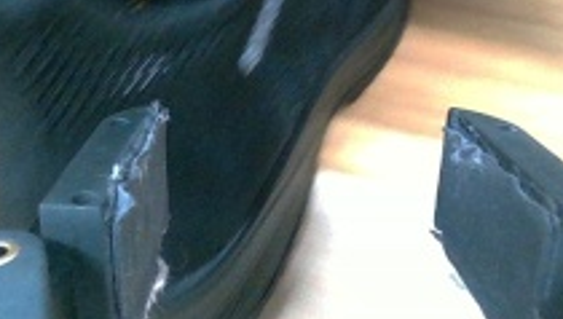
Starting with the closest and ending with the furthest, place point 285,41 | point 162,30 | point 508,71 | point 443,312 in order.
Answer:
1. point 162,30
2. point 285,41
3. point 443,312
4. point 508,71

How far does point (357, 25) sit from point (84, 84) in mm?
100

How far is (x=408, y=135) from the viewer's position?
22.8 cm

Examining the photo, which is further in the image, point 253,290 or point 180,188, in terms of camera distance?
point 253,290

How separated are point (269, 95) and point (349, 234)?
0.227 feet

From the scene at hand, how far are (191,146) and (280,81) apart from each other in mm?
35

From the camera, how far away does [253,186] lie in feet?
0.538

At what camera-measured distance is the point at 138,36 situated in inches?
5.81

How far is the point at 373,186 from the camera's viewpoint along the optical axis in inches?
8.77

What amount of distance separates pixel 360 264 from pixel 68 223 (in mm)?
148

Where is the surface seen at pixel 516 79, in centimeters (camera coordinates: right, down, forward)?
(9.8, -3.4, 24.6)

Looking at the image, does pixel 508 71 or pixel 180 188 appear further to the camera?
pixel 508 71

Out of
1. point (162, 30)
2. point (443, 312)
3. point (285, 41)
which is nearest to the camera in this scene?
point (162, 30)

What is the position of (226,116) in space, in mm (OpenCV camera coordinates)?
(-15, -12, 160)

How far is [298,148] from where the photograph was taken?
0.587 feet

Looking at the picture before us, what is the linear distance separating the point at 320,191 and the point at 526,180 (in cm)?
14.5

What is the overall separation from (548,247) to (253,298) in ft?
0.399

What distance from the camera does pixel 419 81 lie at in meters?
0.248

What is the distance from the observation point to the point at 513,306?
8.3 cm

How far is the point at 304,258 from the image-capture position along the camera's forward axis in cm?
20.8

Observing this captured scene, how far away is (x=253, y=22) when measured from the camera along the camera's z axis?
0.162 meters

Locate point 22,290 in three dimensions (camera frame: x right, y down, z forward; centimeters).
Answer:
(-2.7, 1.4, 6.1)
